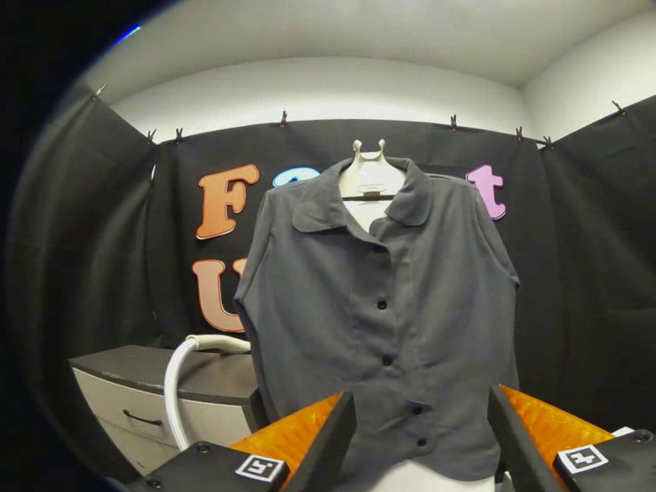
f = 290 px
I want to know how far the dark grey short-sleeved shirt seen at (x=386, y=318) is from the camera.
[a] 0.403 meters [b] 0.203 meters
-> [a] 0.403 meters
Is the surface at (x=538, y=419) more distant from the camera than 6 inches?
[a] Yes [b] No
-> [b] No
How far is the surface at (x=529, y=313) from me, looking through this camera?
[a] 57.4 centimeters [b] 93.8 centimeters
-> [b] 93.8 centimeters
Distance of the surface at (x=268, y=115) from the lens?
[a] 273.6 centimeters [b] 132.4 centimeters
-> [b] 132.4 centimeters
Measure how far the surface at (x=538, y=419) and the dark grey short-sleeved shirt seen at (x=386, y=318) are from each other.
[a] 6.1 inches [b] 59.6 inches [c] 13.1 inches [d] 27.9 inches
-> [c] 13.1 inches
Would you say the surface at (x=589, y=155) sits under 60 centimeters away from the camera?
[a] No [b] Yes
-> [a] No
